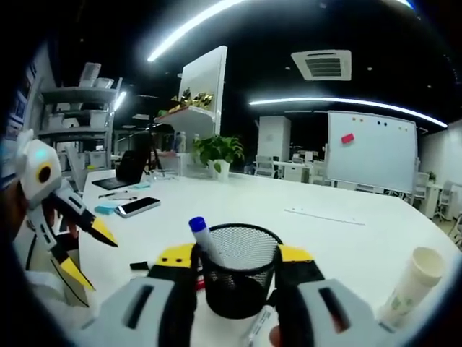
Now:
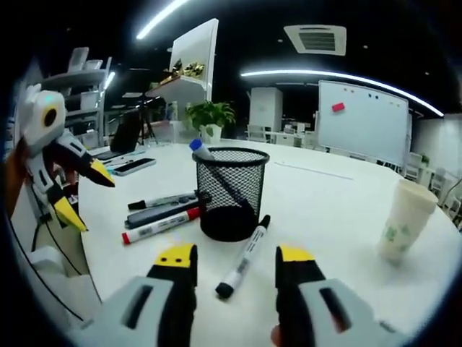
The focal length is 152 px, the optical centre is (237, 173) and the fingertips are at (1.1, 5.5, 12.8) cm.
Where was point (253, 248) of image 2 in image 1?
[259, 330]
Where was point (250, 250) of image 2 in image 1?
[256, 333]
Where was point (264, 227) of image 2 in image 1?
[271, 306]
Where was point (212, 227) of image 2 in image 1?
[218, 301]
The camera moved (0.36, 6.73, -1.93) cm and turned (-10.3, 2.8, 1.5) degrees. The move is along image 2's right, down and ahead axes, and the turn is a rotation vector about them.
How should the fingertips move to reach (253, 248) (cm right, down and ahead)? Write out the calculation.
Match in image 1: (259, 330)
Lens distortion: too large to triangulate
Estimated depth ≈ 14.2 cm
Right of the camera ≈ 1.6 cm
Down from the camera ≈ 7.6 cm
From the fingertips = (right, down, depth) − fingertips = (1.6, 7.6, 14.2) − (1.1, 5.5, 12.8) = (0.5, 2.1, 1.4) cm
Would closing now pinch that exact spot? no
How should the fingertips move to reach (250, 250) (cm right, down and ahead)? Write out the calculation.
Match in image 1: (256, 333)
Lens distortion: too large to triangulate
Estimated depth ≈ 13.9 cm
Right of the camera ≈ 1.2 cm
Down from the camera ≈ 7.7 cm
From the fingertips = (right, down, depth) − fingertips = (1.2, 7.7, 13.9) − (1.1, 5.5, 12.8) = (0.1, 2.2, 1.1) cm
Would closing now pinch that exact spot? no
